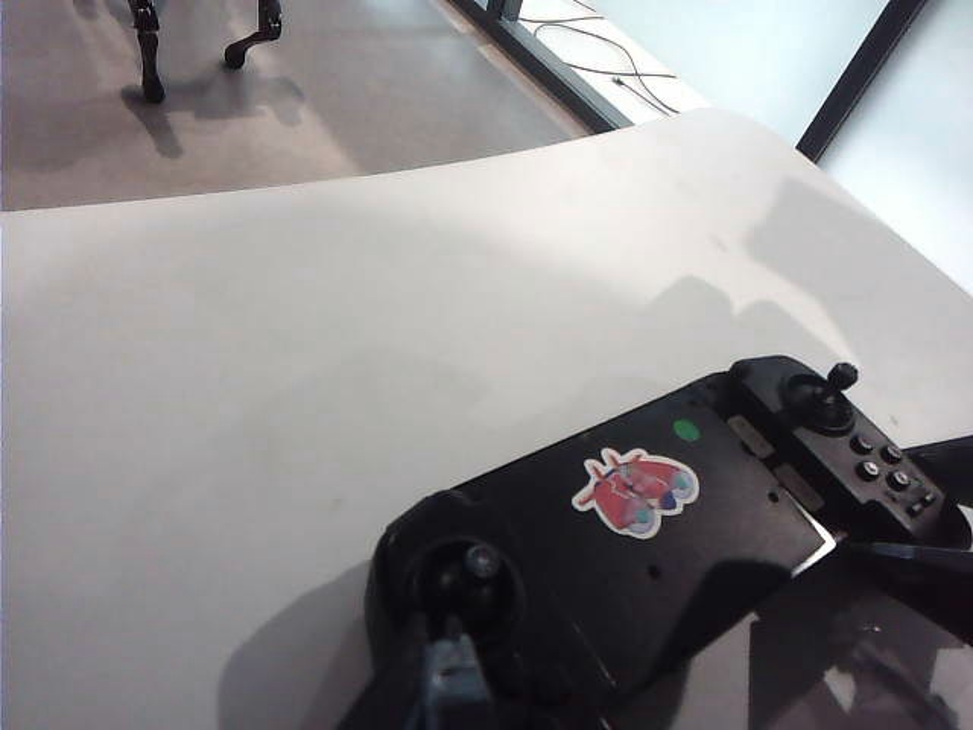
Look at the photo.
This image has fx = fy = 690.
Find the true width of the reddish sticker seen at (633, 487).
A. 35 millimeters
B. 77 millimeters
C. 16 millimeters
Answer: A. 35 millimeters
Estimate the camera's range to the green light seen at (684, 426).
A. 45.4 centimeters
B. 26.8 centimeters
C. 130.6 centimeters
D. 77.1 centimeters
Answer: B. 26.8 centimeters
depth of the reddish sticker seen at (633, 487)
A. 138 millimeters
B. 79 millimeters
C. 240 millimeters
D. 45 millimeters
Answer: C. 240 millimeters
